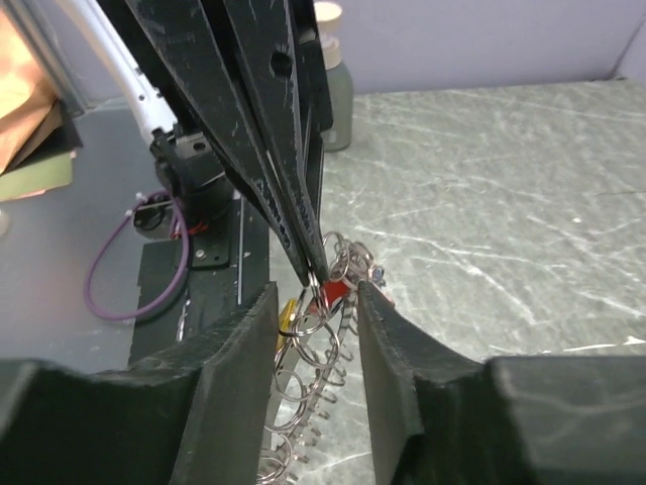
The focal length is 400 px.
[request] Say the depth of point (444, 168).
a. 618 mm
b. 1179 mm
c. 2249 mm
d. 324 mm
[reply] a
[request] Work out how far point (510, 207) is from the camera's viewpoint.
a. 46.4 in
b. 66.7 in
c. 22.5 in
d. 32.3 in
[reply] c
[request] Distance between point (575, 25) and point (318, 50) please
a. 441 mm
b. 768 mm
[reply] b
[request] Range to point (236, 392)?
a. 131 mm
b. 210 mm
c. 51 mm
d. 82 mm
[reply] d
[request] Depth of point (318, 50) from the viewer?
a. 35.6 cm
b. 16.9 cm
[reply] b
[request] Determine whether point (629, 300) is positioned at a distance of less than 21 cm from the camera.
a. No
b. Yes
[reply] a
